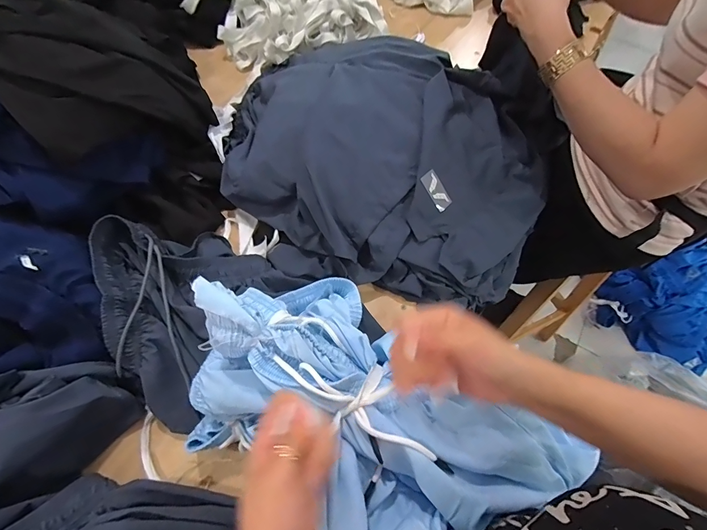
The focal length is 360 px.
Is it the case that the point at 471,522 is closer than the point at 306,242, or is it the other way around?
the point at 471,522

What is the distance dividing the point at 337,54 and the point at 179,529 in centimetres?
66.9

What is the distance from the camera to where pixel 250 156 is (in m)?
0.530

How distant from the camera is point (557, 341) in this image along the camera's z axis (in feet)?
4.244

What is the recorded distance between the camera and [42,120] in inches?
17.26

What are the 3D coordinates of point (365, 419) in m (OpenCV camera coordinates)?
(0.011, 0.138, 0.320)

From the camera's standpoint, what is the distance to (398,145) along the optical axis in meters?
0.501

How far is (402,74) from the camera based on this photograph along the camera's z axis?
560 millimetres

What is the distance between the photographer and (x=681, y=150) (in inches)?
16.16

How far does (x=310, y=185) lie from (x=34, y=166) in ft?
1.148

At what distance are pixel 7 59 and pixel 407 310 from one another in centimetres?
59.0

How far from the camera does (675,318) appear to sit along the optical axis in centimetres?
116.3

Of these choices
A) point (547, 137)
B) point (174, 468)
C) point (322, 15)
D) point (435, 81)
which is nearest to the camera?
point (174, 468)

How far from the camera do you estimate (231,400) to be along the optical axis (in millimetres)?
355

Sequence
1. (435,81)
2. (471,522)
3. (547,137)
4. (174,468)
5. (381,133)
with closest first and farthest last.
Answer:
(471,522) < (174,468) < (381,133) < (435,81) < (547,137)

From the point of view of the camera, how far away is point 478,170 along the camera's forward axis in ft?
1.704

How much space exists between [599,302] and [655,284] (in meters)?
0.171

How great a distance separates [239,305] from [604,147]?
0.454 m

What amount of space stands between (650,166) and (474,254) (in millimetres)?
216

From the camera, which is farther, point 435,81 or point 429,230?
point 435,81

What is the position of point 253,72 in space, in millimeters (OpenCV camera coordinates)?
(-210, -405, 749)

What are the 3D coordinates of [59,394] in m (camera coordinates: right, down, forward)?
(-0.315, 0.139, 0.382)

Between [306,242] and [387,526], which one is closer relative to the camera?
[387,526]
